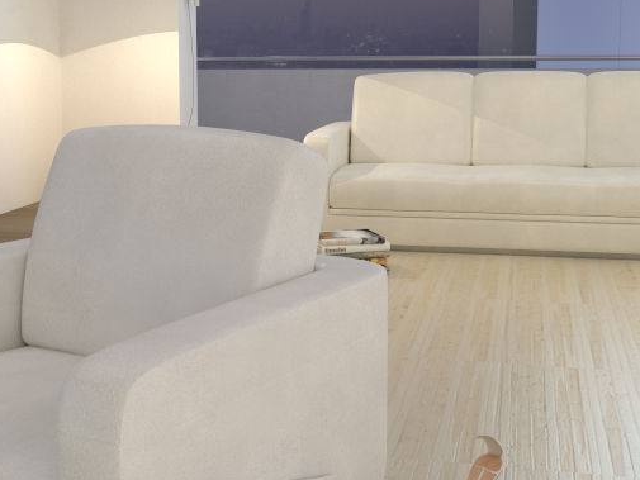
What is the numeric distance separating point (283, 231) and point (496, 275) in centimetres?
297

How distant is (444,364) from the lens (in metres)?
3.67

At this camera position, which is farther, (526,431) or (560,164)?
(560,164)

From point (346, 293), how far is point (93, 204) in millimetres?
604

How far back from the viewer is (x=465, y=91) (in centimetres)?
601

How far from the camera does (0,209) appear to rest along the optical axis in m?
5.64

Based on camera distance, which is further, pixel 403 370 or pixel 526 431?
pixel 403 370

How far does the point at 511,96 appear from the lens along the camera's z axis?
5944 millimetres

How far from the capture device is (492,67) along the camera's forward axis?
27.6 ft

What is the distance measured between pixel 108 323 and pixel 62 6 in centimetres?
435

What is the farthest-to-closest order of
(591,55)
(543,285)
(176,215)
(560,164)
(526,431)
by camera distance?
(591,55), (560,164), (543,285), (526,431), (176,215)

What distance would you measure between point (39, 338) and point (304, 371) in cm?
70

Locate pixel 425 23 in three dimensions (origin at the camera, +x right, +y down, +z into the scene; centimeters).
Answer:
(135, -280, 1451)

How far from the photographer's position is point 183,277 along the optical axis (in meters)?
2.21

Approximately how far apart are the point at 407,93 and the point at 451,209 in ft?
2.86

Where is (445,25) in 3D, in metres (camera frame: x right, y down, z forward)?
(1.63, -2.79, 14.68)

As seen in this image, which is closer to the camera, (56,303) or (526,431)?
(56,303)

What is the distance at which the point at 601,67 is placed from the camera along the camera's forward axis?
8.29 metres

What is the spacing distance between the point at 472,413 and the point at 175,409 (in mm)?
1658

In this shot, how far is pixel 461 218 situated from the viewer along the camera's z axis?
5480mm

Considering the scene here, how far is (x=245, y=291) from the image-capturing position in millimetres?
2139

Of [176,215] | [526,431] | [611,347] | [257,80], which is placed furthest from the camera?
[257,80]

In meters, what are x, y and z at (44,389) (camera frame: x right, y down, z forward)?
(-0.51, 0.28, 2.08)
